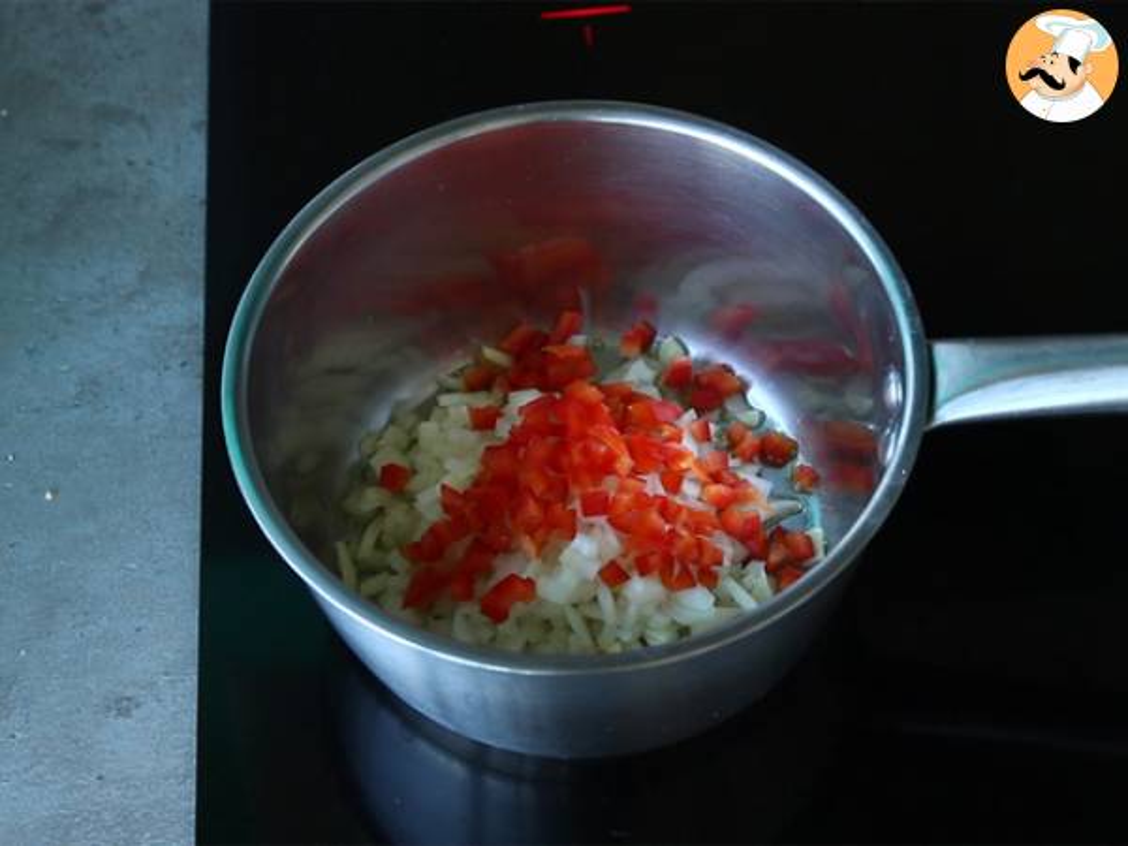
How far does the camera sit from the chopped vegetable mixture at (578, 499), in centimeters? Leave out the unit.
60.5

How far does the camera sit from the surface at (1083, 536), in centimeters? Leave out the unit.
61.6

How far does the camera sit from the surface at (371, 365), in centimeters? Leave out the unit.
65.6

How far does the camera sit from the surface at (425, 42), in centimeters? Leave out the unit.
71.2

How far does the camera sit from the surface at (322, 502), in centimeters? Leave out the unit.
62.6

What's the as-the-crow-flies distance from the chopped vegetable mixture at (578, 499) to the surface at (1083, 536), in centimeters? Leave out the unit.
14.2

